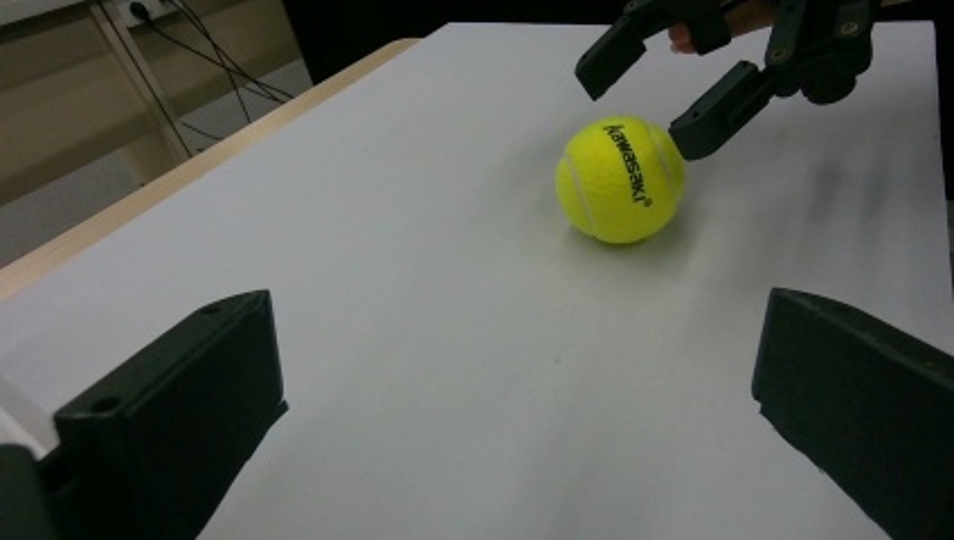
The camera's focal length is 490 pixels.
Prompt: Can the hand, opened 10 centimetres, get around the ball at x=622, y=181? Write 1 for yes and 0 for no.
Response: 1

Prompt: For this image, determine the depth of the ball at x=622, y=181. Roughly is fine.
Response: 0.24 metres or so.

